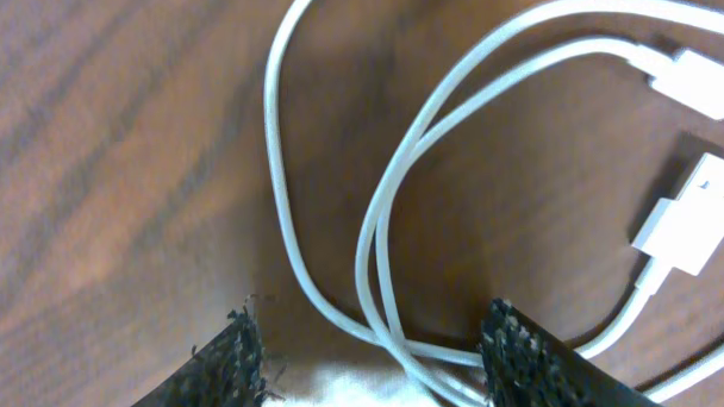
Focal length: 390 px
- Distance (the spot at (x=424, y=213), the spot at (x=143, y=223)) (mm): 73
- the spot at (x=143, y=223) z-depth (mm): 101
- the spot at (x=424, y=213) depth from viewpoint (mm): 95
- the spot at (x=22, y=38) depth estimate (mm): 100
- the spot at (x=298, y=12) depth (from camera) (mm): 93
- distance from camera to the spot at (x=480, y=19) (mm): 91
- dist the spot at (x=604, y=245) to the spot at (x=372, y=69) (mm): 70
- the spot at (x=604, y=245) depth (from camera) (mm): 92
